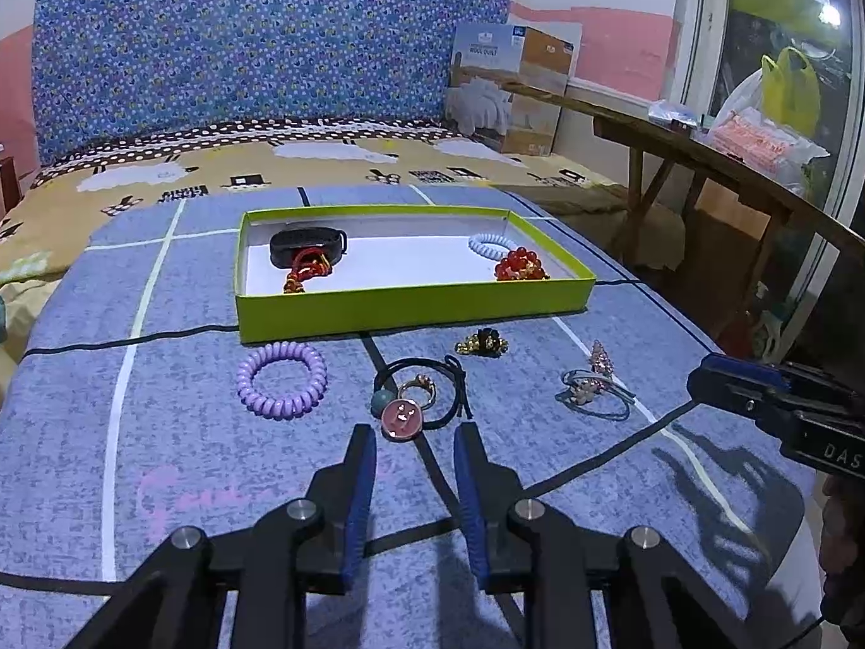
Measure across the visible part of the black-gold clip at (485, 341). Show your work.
Real size ≈ 3.1 cm
Edges: (463, 340), (507, 343)
Size in pixels = sqrt((507 - 463)^2 + (343 - 340)^2) = 44 px
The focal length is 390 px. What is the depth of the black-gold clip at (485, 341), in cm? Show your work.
Depth = focal length * real size / size in pixels = 390 * 3.1 / 44 = 27.5 cm
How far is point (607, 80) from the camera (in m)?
1.158
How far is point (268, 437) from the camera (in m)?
0.177
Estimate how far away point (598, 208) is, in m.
0.862
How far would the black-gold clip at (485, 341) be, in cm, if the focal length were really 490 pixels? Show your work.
Depth = focal length * real size / size in pixels = 490 * 3.1 / 44 = 34.5 cm
